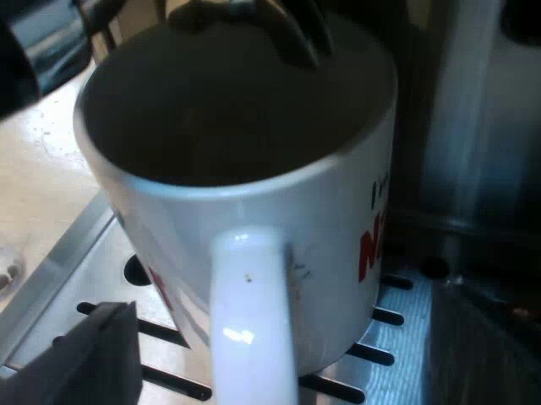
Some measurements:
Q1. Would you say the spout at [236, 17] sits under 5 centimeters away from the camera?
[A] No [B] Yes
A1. [A] No

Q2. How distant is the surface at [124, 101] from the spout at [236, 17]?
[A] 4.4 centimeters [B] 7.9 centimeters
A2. [A] 4.4 centimeters

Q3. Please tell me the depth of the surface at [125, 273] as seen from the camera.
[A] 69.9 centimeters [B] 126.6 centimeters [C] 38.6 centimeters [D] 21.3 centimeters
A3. [D] 21.3 centimeters

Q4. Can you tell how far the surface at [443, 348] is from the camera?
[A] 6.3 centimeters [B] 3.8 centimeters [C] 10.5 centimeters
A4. [C] 10.5 centimeters

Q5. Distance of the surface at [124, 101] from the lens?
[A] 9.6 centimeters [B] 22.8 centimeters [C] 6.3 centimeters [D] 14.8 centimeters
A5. [D] 14.8 centimeters

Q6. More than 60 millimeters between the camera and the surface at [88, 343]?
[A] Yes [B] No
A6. [A] Yes

